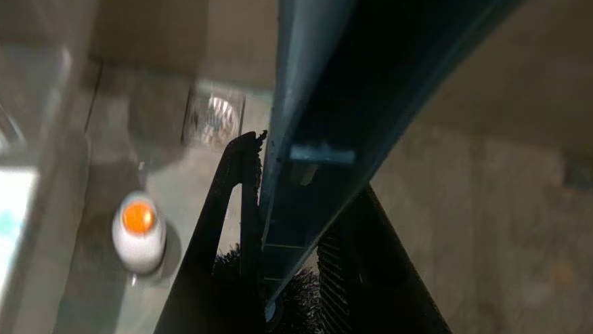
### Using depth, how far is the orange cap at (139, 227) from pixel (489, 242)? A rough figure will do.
Roughly 0.65 m

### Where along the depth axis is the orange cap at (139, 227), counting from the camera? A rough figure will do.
Roughly 0.45 m

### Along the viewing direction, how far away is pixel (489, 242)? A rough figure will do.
Roughly 0.83 m

